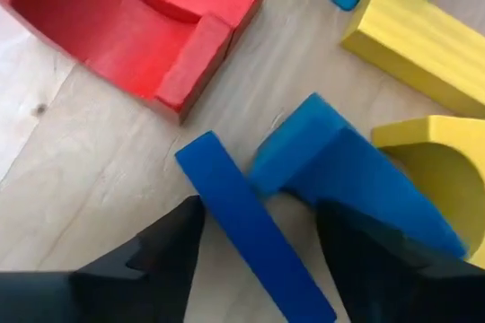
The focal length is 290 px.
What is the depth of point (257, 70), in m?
0.112
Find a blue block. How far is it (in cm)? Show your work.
Location: (213, 173)
Edges: (237, 249), (275, 223)
Size in the image = sqrt((275 - 237)^2 + (249 - 223)^2) = 46 px
True size: about 1.3 cm
Distance = focal length * true size / size in the image = 290 * 1.3 / 46 = 8.2 cm
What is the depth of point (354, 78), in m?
0.118
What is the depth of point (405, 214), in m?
0.092
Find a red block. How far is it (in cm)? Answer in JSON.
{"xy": [153, 44], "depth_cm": 9.4}
